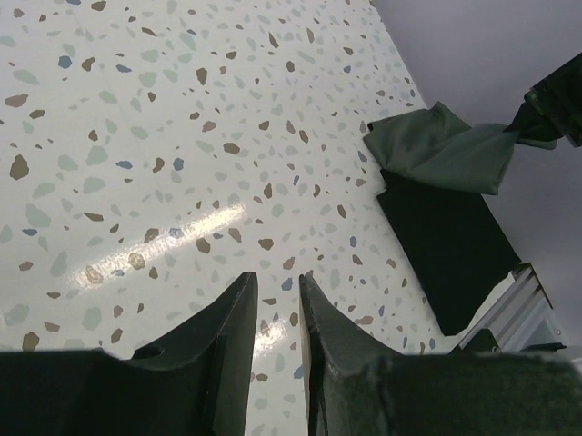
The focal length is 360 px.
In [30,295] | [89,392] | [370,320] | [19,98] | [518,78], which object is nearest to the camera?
[89,392]

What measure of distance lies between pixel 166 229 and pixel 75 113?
0.153 metres

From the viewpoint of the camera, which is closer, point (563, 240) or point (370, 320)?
point (370, 320)

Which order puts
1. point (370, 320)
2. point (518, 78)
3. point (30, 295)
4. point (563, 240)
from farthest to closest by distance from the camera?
point (563, 240), point (518, 78), point (370, 320), point (30, 295)

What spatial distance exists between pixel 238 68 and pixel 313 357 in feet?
1.540

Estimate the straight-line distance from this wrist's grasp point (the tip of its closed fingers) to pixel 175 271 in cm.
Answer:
26.2

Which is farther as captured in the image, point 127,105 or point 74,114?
point 127,105

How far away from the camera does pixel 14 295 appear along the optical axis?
30.9cm

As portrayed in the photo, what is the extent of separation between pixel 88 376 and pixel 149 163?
39.3 cm

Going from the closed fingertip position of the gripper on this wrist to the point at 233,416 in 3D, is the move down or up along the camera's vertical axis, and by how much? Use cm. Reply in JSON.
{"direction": "down", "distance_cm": 3.1}

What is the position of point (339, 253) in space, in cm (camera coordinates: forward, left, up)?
(48.4, -5.8, -4.5)

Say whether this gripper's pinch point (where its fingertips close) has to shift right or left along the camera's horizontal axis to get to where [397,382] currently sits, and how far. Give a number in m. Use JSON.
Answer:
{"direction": "right", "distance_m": 0.018}

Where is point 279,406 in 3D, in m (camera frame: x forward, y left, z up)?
(0.395, 0.019, -0.208)

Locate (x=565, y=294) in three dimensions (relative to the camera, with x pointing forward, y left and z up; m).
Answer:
(0.652, -0.500, -0.138)

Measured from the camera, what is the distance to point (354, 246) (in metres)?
0.499

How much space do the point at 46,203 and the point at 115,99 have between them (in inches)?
5.37

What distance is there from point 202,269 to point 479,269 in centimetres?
44.1

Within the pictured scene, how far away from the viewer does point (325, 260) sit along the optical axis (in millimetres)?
471

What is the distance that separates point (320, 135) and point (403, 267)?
0.761 ft

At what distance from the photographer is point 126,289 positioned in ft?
1.155

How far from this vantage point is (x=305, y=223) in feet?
1.540

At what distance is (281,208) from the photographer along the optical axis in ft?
1.503

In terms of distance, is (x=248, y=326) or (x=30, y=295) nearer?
(x=248, y=326)

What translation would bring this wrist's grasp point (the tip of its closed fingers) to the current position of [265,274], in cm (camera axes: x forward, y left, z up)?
(27.7, 3.0, -4.0)

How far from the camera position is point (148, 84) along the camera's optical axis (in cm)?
41.4

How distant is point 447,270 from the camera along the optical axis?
0.537 meters

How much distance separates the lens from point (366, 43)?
0.619 m
